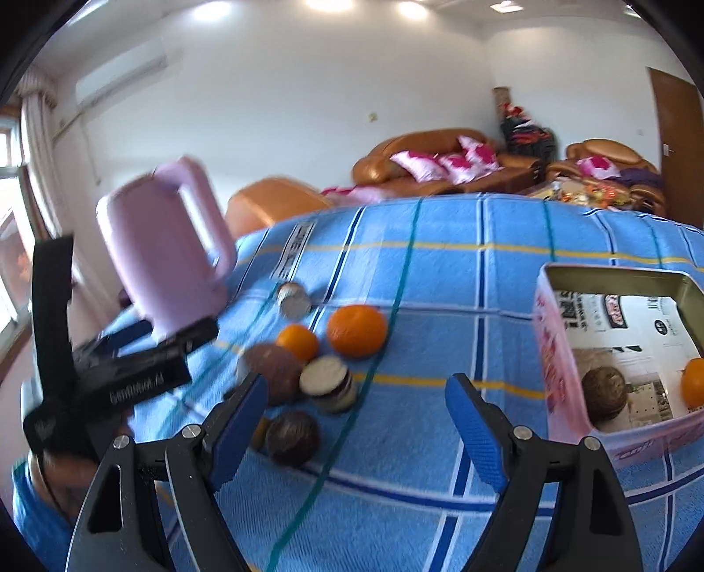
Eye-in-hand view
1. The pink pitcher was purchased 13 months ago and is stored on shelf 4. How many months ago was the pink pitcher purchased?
13 months
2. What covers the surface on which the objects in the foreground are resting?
The objects are resting on a blue striped cloth.
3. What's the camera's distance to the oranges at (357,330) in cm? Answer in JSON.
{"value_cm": 19.9}
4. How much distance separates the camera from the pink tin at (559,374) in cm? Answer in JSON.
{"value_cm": 11.7}
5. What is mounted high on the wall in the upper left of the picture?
A white air conditioner
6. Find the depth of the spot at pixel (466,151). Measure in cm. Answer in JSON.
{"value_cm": 234.6}
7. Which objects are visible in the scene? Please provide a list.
Pink pitcher, orange fruits, dark round fruits, pink container, sofa, cushions, door
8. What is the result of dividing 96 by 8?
The result of dividing 96 by 8 is 12.
